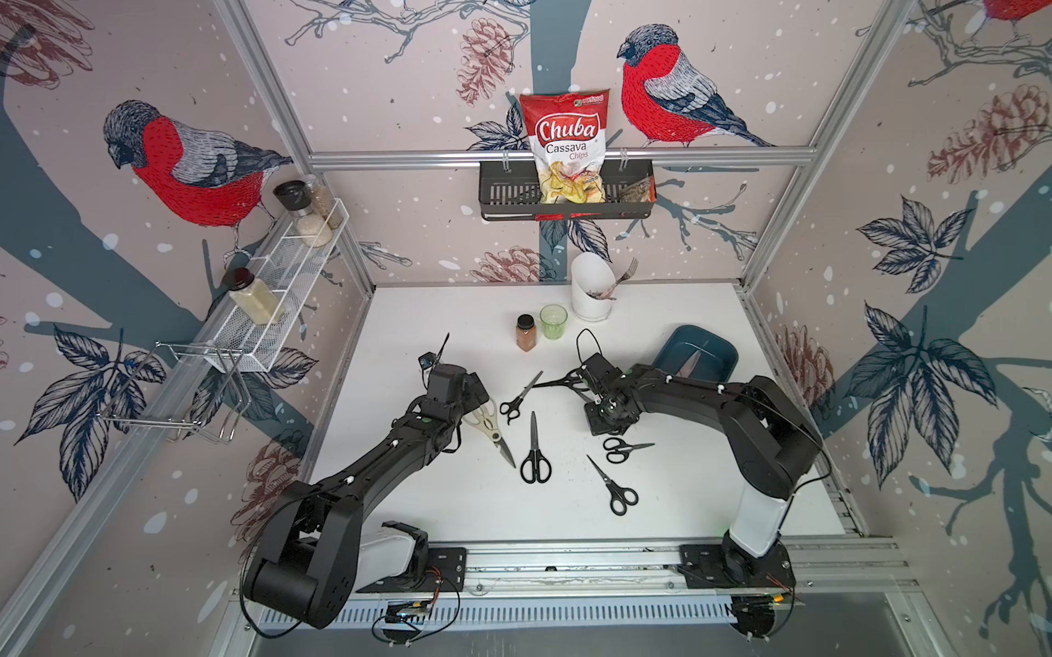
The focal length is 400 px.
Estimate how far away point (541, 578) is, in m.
0.738
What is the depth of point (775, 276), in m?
1.165
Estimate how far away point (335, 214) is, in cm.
89.3
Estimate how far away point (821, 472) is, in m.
0.881
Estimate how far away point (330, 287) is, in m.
1.086
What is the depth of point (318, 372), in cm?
101.6
